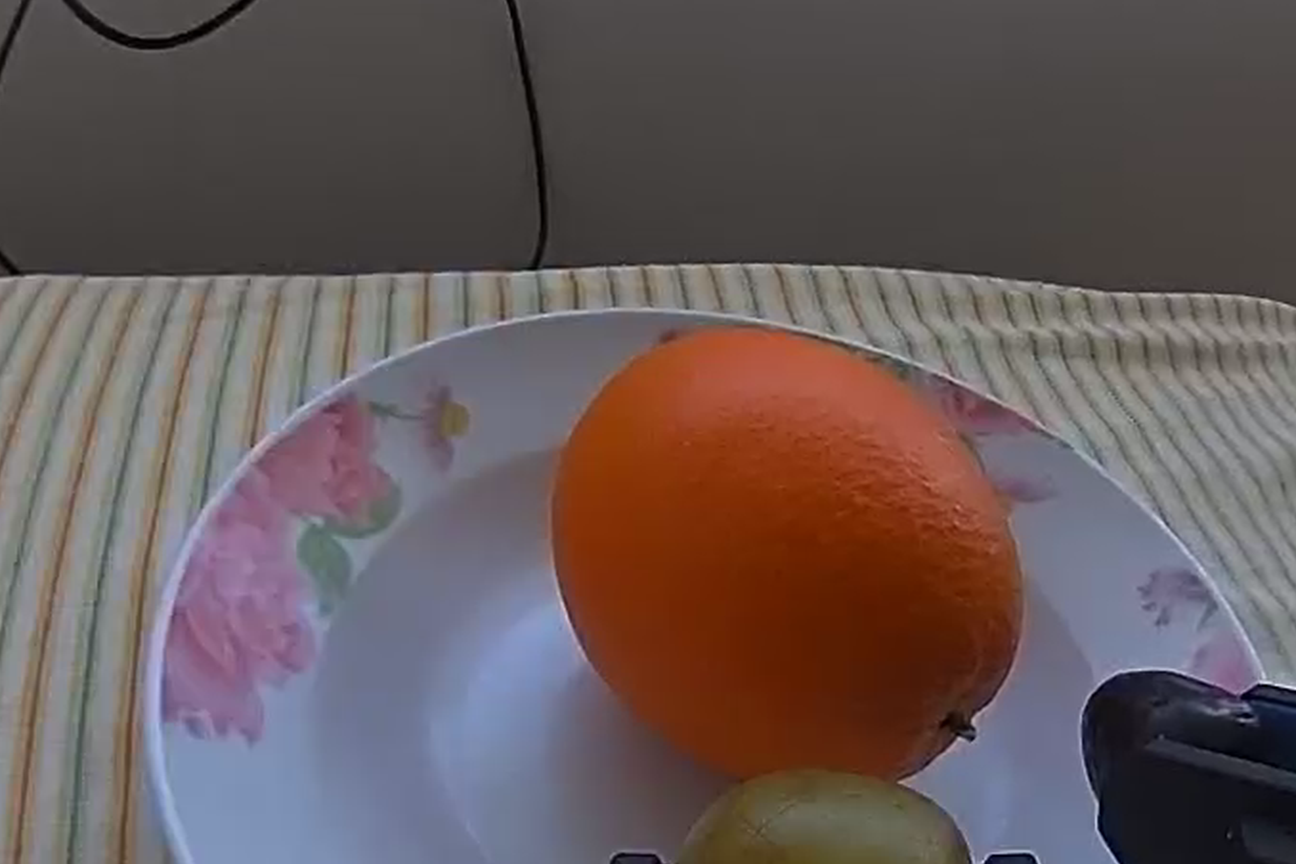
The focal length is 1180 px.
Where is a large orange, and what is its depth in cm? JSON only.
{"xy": [788, 562], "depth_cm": 15.0}
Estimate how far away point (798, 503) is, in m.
0.15
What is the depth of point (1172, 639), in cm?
20.1
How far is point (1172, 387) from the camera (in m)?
0.32
